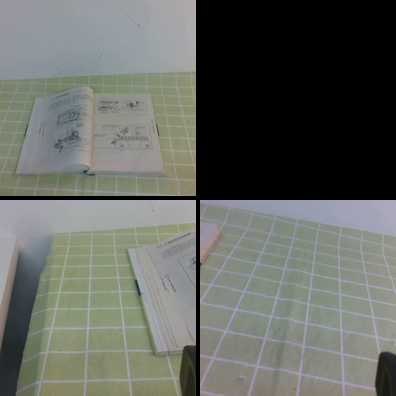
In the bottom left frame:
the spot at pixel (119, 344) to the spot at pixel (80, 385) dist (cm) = 7.5
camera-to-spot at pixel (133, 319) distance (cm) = 35.7
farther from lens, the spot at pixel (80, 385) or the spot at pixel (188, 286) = spot at pixel (188, 286)
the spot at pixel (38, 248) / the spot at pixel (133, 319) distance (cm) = 35.4
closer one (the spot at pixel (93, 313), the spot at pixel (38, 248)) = spot at pixel (93, 313)
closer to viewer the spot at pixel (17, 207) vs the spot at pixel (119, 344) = spot at pixel (119, 344)
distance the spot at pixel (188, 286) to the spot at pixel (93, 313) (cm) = 15.0
